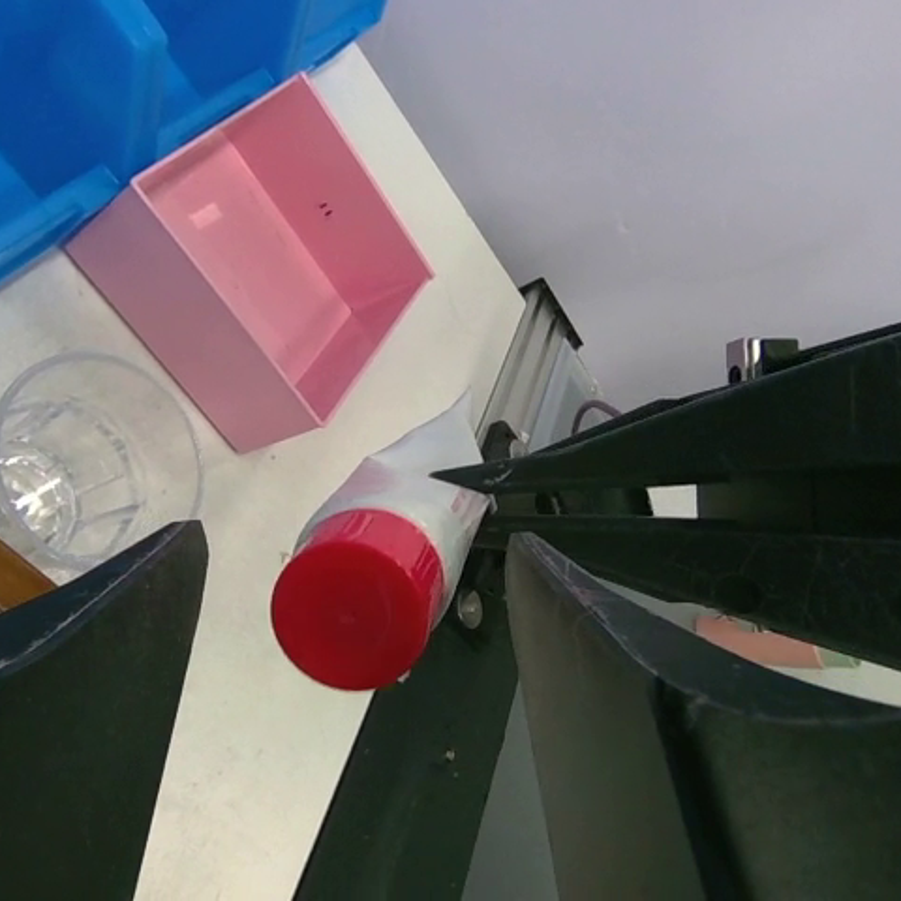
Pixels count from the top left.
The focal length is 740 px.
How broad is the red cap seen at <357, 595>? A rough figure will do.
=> around 25 millimeters
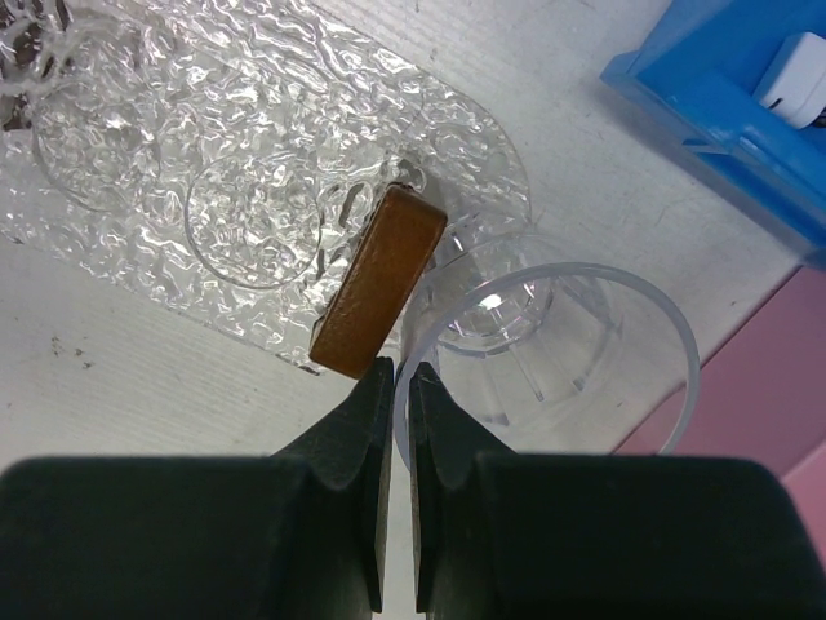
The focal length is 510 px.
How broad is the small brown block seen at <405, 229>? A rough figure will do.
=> around 18 millimeters
